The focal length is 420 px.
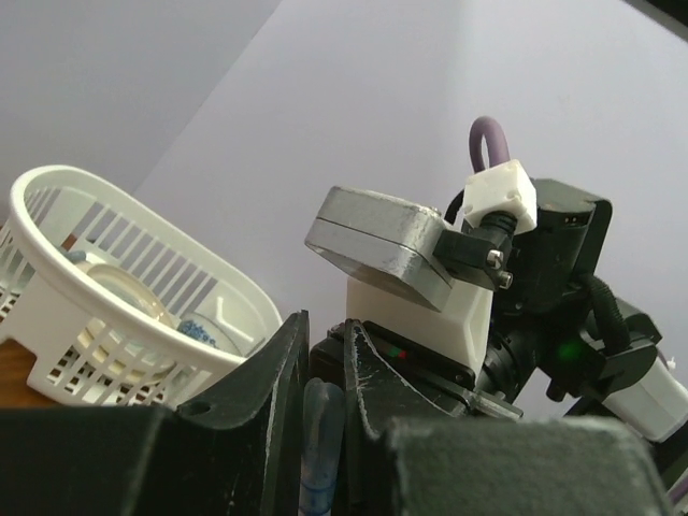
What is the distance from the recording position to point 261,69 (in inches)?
31.76

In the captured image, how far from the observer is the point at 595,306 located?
227 mm

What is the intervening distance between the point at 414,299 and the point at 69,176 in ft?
2.13

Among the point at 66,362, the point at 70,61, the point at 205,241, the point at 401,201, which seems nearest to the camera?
the point at 401,201

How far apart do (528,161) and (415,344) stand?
625 millimetres

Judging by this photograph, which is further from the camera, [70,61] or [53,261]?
[70,61]

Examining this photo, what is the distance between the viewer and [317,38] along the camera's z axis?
0.78 metres

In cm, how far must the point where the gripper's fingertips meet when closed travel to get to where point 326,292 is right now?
61.8

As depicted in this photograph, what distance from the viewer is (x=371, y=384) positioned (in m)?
0.09

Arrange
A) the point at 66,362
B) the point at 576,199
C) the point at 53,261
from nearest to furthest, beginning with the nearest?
the point at 576,199, the point at 53,261, the point at 66,362

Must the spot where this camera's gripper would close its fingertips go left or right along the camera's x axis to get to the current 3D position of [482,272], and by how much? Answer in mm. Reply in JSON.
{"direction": "right", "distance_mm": 46}

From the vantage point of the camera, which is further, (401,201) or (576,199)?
(576,199)

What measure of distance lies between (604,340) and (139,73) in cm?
75.2

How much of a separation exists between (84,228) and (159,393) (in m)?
0.33

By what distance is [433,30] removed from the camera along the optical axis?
0.73m

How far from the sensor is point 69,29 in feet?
1.82

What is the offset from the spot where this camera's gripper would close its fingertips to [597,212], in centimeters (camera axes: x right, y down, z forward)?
(12.9, -4.9, 5.6)

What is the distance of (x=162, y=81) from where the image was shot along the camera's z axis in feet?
2.38

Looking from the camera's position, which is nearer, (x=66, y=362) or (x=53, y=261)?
(x=53, y=261)

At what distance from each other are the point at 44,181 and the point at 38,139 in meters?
0.12

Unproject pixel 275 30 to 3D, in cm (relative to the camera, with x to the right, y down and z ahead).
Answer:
(-14.5, -44.6, 80.2)

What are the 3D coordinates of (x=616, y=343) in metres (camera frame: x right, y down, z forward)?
(0.145, 0.045, 0.227)

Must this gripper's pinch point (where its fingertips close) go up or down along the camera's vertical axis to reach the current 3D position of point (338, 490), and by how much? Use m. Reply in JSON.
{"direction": "down", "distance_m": 0.062}

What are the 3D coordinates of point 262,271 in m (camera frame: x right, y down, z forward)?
(-0.166, 0.019, 0.793)

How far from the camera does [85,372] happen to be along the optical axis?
48.3 centimetres

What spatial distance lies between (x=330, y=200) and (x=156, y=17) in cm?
68.1

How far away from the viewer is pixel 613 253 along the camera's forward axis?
657mm
